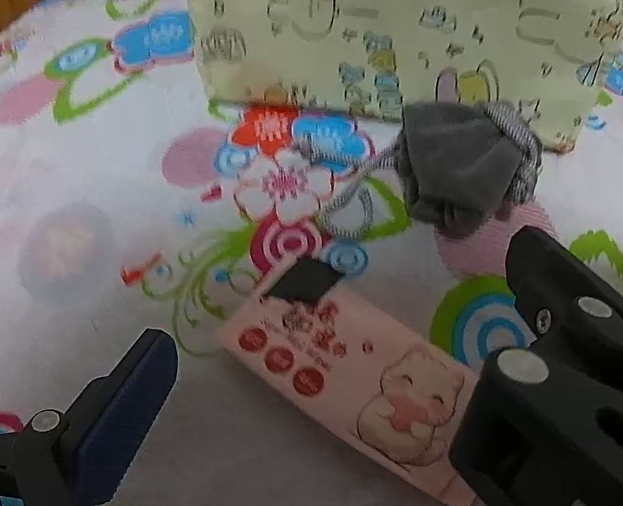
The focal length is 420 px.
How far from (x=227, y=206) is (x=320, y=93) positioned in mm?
69

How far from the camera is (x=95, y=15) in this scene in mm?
287

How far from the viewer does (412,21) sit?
14.5cm

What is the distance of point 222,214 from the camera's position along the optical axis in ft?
0.530

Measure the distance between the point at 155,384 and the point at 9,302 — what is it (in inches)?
3.59

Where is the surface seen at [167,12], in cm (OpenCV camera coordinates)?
(-12.0, -18.7, 28.0)

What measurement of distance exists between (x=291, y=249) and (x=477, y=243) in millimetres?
72

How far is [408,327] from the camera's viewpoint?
0.443 feet

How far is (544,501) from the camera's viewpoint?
41 mm

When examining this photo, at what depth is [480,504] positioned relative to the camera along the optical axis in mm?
100

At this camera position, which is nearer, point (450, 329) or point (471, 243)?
point (450, 329)

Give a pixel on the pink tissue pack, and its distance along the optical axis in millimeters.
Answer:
(364, 378), 115 millimeters

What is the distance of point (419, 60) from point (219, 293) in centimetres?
12.4

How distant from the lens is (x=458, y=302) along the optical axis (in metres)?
0.140

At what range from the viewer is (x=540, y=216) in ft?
0.535

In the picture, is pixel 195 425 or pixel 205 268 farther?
pixel 205 268

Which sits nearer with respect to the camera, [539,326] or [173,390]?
[539,326]

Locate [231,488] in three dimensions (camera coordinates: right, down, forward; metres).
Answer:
(-0.024, 0.067, 0.105)
